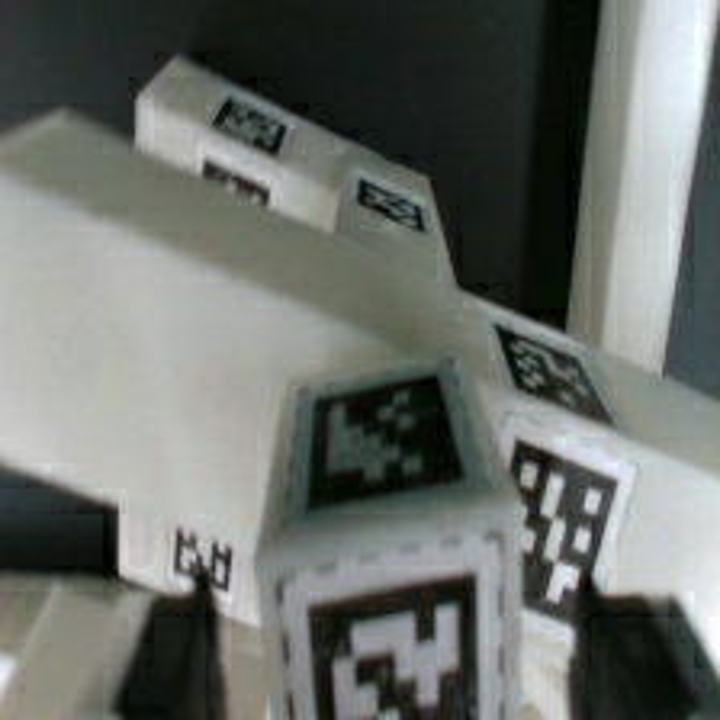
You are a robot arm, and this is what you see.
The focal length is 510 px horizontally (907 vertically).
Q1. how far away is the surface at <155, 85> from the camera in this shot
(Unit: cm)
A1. 15.0cm.

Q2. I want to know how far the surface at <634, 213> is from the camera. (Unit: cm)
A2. 14.7cm.

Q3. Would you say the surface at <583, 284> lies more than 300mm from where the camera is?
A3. No.

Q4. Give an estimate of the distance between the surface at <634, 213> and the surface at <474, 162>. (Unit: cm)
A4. 5.1cm.

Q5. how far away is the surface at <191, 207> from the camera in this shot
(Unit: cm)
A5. 9.6cm.

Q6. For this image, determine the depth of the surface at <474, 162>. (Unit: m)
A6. 0.176m.

